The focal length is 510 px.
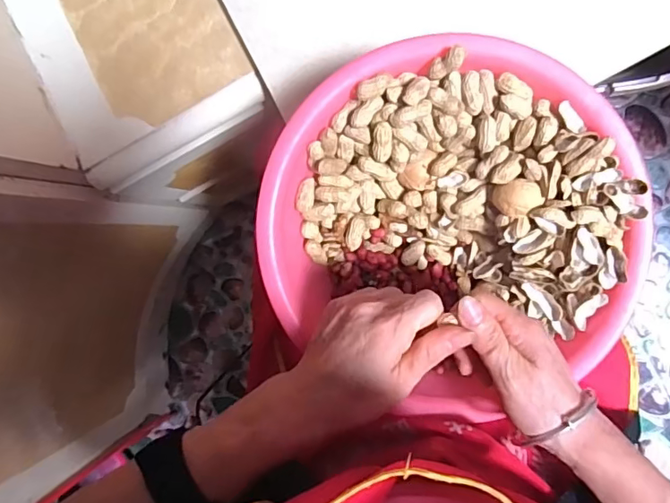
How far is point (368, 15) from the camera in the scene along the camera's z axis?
44.3cm

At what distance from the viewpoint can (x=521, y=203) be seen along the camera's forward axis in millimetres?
349

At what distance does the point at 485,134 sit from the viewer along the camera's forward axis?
1.138 ft

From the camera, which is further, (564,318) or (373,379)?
(564,318)

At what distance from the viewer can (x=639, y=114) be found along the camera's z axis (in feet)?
2.482

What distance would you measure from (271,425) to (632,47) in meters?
0.410

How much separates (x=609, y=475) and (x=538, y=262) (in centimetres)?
14.0

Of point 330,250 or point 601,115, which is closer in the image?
point 601,115

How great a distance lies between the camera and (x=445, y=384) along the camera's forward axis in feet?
1.264

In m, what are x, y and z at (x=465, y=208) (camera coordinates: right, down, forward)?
(0.098, -0.033, 0.373)

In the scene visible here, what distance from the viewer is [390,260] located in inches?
16.41

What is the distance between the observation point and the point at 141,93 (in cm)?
49.0

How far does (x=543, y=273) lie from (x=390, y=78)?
17.5 cm

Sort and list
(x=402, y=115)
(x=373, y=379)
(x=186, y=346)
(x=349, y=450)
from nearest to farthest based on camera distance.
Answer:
(x=373, y=379) < (x=402, y=115) < (x=349, y=450) < (x=186, y=346)

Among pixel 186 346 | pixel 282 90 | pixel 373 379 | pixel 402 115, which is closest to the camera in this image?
pixel 373 379

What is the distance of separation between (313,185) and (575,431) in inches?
9.27

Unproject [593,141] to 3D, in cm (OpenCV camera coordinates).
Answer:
(17.2, -7.3, 32.5)

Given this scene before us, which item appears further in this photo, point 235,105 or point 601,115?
point 235,105

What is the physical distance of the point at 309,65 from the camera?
0.443 meters

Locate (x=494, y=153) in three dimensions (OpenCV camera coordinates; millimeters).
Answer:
(116, -71, 357)

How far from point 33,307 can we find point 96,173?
0.629 feet

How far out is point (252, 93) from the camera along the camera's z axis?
1.563 feet

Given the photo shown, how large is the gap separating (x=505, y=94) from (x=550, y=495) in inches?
10.22
